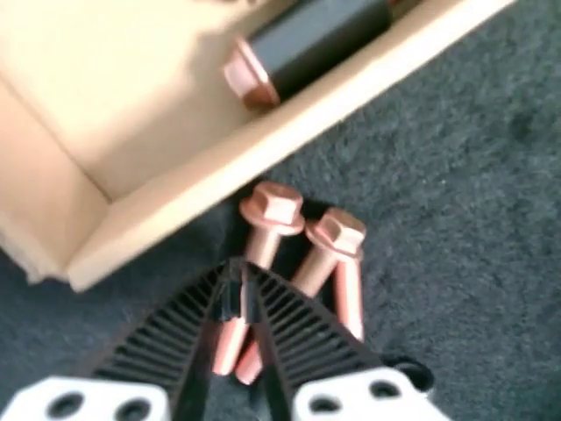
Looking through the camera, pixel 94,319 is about 15 cm away.
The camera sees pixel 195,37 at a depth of 12 cm.
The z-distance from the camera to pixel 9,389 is 17 cm.
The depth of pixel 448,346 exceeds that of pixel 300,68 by 4 cm.
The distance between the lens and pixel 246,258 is 14 cm.
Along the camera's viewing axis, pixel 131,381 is 8 cm out.
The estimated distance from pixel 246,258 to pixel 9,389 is 12 cm.
